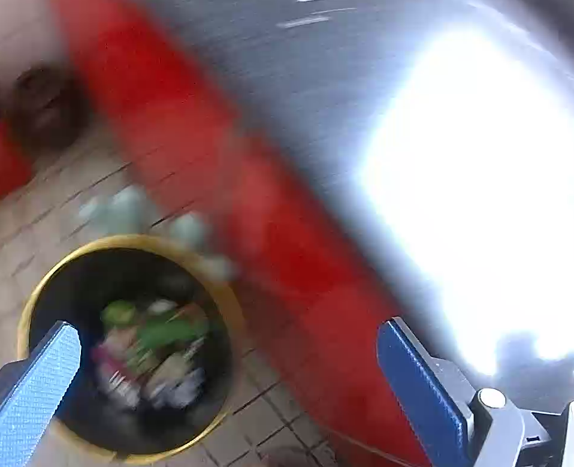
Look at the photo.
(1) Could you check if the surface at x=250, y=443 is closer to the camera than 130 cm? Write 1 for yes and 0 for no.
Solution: 1
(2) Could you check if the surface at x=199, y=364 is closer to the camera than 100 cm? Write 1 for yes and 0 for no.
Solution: 1
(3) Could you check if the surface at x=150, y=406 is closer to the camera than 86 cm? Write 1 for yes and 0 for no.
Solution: 1
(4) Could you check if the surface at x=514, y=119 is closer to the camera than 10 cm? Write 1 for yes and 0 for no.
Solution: 0
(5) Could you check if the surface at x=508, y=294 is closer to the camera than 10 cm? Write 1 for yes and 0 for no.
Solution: 0
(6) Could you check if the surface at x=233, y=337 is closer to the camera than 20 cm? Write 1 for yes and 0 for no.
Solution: 0
